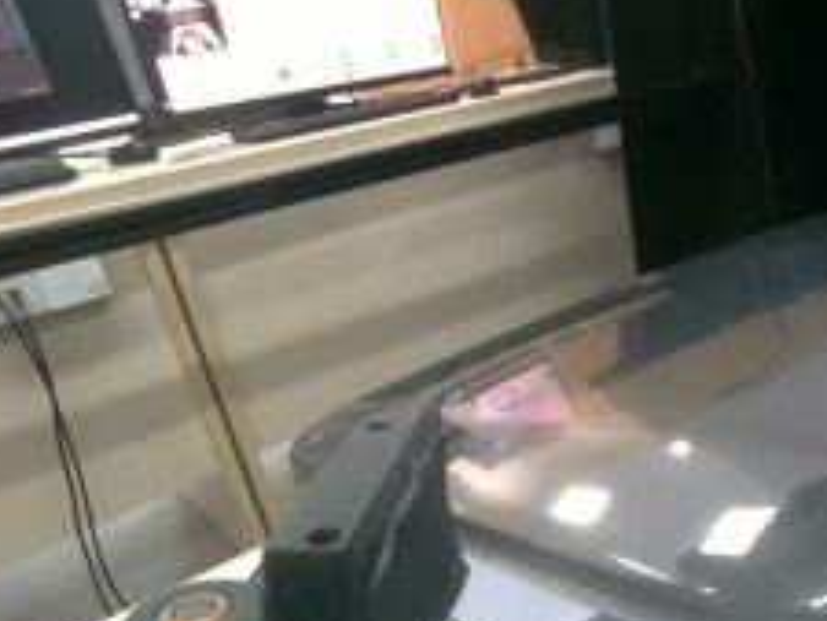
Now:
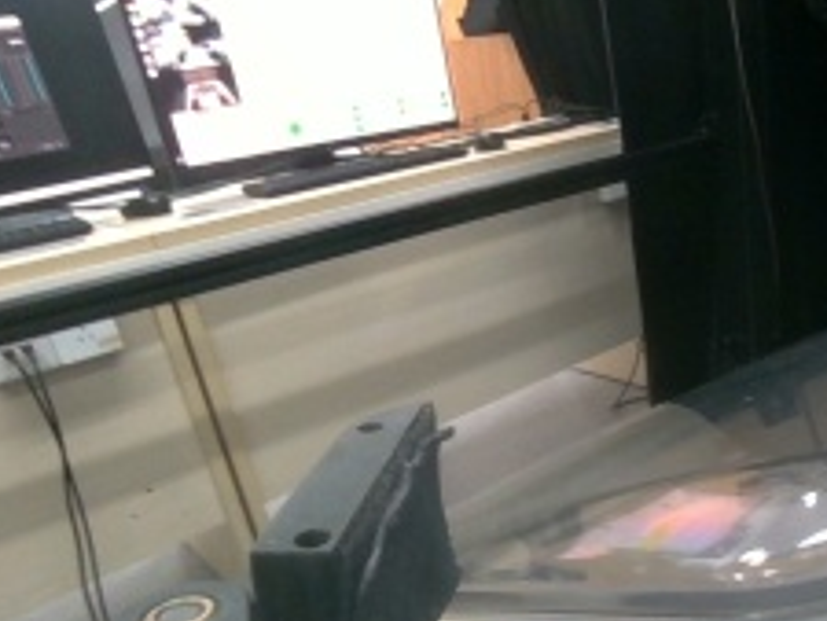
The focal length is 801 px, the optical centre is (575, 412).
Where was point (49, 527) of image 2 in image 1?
[43, 474]
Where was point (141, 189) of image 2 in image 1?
[128, 135]
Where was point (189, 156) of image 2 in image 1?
[176, 101]
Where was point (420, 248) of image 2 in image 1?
[412, 195]
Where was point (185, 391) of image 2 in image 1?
[176, 339]
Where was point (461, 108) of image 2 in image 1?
[454, 56]
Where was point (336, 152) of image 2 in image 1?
[327, 99]
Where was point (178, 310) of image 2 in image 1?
[166, 256]
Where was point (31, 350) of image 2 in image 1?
[17, 295]
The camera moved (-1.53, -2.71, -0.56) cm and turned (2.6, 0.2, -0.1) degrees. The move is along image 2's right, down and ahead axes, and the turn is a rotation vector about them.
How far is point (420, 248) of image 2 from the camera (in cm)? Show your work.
Match in image 1: (412, 195)
Lens distortion: small
Corrected for the turn = (412, 195) rotated by (-2.6, -0.2, 0.1) degrees = (411, 233)
Shift in y = 233 - 248 = -15 px
Pixels from centre = 233 - 412 = -179 px
Depth = (focal length · move down - pixels from centre · move ahead) / shift = (801 · (-2.71) - (-179) · (-0.56)) / (-15) = (-2170.71 - 100.24) / (-15) = -2270.95 / (-15) = 151.4 cm
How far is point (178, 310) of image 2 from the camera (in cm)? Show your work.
Match in image 1: (166, 256)
Lens distortion: small
Corrected for the turn = (166, 256) rotated by (-2.6, -0.2, 0.1) degrees = (166, 292)
Shift in y = 292 - 310 = -18 px
Pixels from centre = 292 - 412 = -120 px
Depth = (focal length · move down - pixels from centre · move ahead) / shift = (801 · (-2.71) - (-120) · (-0.56)) / (-18) = (-2170.71 - 67.2) / (-18) = -2237.91 / (-18) = 124.3 cm
